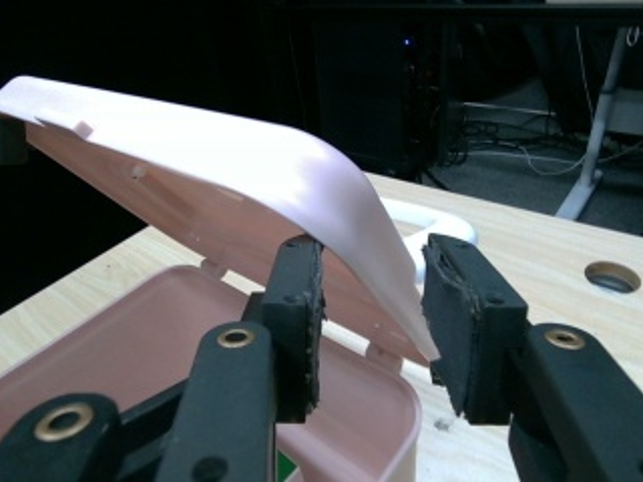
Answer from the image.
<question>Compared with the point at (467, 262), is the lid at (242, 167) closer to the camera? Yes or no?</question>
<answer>No</answer>
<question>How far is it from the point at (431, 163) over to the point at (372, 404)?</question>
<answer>Best guess: 1811 mm.</answer>
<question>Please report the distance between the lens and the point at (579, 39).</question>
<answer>Around 1596 mm.</answer>
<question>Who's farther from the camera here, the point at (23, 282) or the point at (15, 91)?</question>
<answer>It's the point at (23, 282).</answer>
